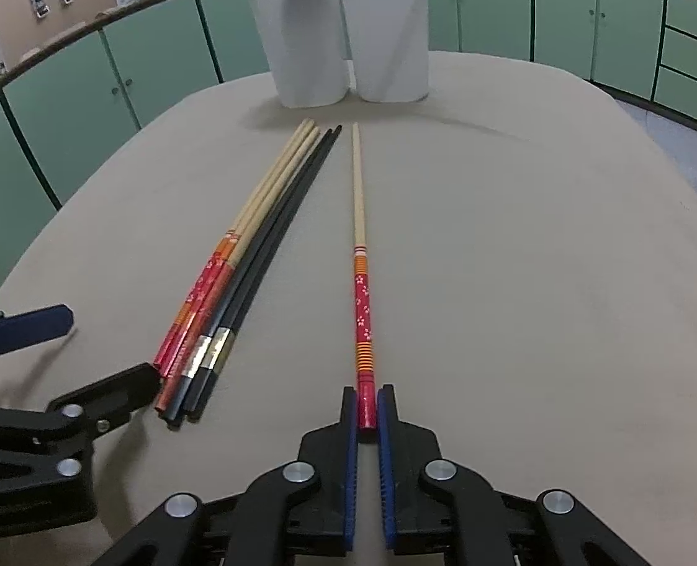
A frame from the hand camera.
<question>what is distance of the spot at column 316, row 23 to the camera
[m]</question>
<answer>Close to 0.261 m.</answer>
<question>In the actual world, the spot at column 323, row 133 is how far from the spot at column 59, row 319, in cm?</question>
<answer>My estimate is 22.9 cm.</answer>
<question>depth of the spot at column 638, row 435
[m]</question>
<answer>I'd say 0.096 m.</answer>
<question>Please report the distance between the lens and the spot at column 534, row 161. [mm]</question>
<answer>Maybe 216 mm.</answer>
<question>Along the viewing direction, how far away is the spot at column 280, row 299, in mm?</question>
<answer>It's 168 mm away.</answer>
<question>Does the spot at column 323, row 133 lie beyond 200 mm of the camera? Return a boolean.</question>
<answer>true</answer>
